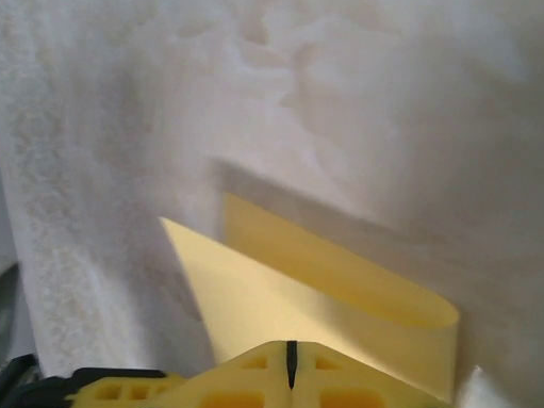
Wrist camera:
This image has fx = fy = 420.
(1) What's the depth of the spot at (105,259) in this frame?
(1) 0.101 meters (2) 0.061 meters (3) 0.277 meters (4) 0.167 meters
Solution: (3) 0.277 meters
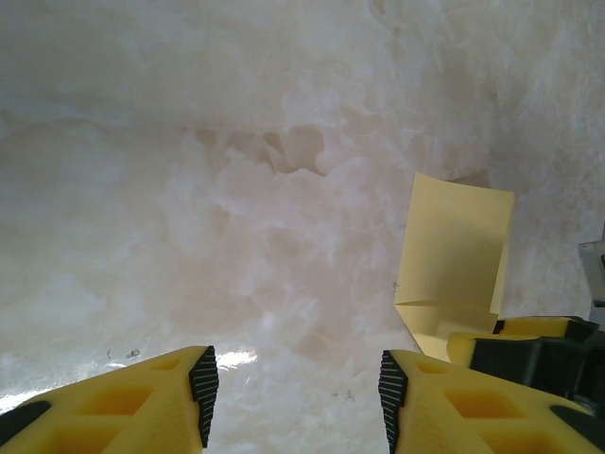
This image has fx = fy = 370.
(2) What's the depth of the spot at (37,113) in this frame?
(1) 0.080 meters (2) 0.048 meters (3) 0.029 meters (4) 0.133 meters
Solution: (4) 0.133 meters
